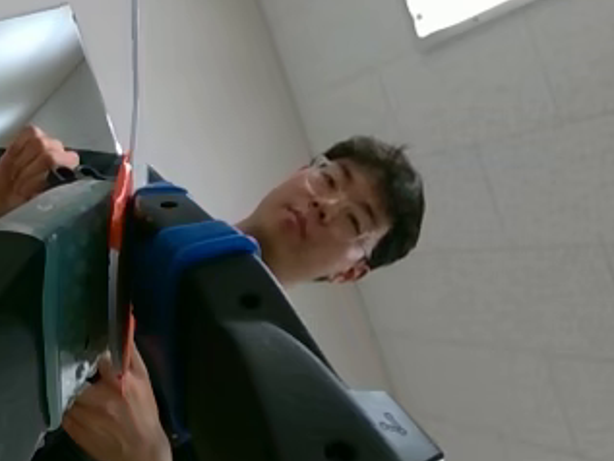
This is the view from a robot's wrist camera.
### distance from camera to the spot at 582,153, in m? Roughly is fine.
Roughly 1.8m.

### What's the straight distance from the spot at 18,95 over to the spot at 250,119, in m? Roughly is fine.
Roughly 0.8m.

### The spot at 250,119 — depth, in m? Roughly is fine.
Roughly 2.7m.

